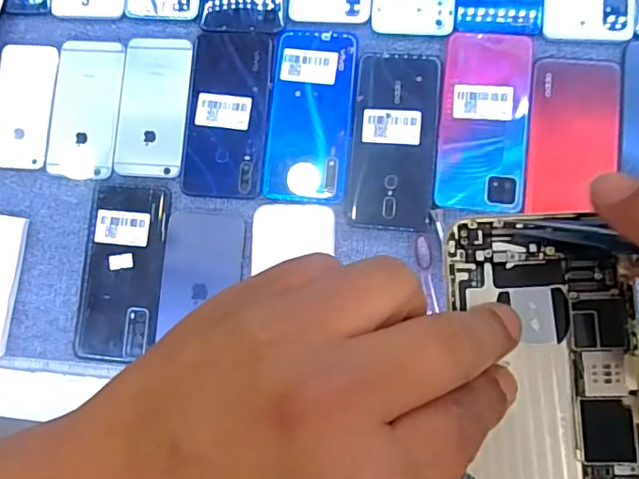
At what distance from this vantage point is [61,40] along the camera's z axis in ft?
1.700

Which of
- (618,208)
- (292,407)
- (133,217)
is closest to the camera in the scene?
(292,407)

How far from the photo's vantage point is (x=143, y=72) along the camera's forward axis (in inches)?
20.02

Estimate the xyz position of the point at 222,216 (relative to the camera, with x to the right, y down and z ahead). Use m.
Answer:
(-0.090, -0.021, 0.492)

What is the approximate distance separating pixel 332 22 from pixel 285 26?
4.4cm

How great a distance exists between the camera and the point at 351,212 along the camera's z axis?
0.491 meters

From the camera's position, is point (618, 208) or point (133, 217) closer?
point (618, 208)

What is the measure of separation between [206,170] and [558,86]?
1.047 feet

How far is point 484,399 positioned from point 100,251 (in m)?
0.399

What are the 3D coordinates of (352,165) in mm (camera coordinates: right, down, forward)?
(27, -67, 493)

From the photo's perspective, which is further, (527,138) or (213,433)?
(527,138)

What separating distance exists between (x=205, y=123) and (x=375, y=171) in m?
0.162

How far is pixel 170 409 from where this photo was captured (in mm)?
147

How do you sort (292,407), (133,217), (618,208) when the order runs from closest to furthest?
(292,407) → (618,208) → (133,217)

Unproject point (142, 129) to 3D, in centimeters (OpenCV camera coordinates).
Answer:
(-16.9, -10.4, 50.2)

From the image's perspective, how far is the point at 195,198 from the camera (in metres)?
0.496

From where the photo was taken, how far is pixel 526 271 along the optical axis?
21.5cm

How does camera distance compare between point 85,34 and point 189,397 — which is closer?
point 189,397

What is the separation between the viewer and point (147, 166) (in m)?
0.495

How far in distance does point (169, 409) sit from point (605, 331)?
0.158 meters

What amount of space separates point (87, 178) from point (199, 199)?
11.1 cm

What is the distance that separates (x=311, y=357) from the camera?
14.2cm

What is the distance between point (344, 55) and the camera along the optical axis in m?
0.506
